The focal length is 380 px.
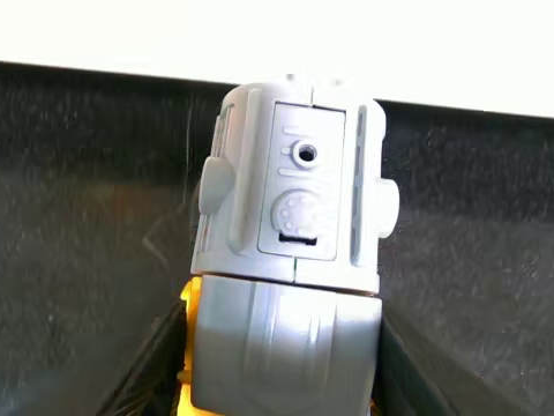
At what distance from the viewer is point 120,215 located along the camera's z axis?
0.784 feet

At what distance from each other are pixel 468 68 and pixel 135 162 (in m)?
0.204

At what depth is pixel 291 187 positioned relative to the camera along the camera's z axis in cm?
8.8

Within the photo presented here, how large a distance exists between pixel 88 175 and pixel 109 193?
0.021 m

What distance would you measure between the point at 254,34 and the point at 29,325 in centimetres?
20.6

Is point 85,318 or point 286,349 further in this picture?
point 85,318

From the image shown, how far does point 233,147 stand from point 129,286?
0.165 meters

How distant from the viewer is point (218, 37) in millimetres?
174

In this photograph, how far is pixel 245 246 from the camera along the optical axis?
84mm

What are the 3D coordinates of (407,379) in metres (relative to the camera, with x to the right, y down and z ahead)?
(0.023, 0.031, 0.068)

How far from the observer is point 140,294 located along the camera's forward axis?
0.731ft

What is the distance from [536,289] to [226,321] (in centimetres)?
24.4

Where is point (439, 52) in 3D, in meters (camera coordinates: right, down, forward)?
(0.075, -0.072, 0.178)

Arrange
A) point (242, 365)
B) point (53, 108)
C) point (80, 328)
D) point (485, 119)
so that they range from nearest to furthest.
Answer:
point (242, 365) < point (80, 328) < point (53, 108) < point (485, 119)

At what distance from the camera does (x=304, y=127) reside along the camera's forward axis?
0.093 metres

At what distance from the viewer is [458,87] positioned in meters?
0.181

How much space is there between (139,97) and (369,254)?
0.794 ft

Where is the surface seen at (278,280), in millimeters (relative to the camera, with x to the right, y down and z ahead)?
(0, 16, 83)

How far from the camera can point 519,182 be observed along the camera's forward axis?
0.903 feet

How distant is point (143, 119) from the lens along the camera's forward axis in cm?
26.6

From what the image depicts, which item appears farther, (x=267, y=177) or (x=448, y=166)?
(x=448, y=166)

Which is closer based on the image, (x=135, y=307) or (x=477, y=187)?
(x=135, y=307)

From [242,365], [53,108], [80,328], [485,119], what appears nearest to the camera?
[242,365]
